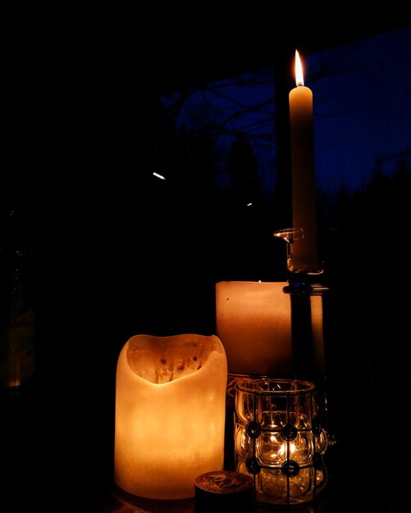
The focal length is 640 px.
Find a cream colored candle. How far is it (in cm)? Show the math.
Pixel: (302, 174)
Endpoints: (297, 52), (305, 270)
Apparent span = √((305 − 297)² + (270 − 52)²) = 218 px
True span ≈ 17.9 cm
Depth = focal length × true span ÷ apparent span = 640 × 17.9 ÷ 218 = 52.6 cm
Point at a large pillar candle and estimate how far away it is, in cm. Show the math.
Pixel: (168, 414)
Endpoints: (157, 497), (180, 335)
Apparent span = √((180 − 157)² + (497 − 335)²) = 164 px
True span ≈ 12.7 cm
Depth = focal length × true span ÷ apparent span = 640 × 12.7 ÷ 164 = 49.6 cm
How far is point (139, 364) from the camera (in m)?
0.558
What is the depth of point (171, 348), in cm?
57.8
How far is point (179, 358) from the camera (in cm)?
57.7
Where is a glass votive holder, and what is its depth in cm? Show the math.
Pixel: (280, 440)
Endpoints: (267, 379), (294, 506)
Apparent span = √((294 − 267)² + (506 − 379)²) = 130 px
True span ≈ 10.2 cm
Depth = focal length × true span ÷ apparent span = 640 × 10.2 ÷ 130 = 50.2 cm
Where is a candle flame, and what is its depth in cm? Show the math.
Pixel: (299, 70)
Endpoints: (297, 50), (300, 84)
Apparent span = √((300 − 297)² + (84 − 50)²) = 34 px
True span ≈ 3.1 cm
Depth = focal length × true span ÷ apparent span = 640 × 3.1 ÷ 34 = 58.4 cm
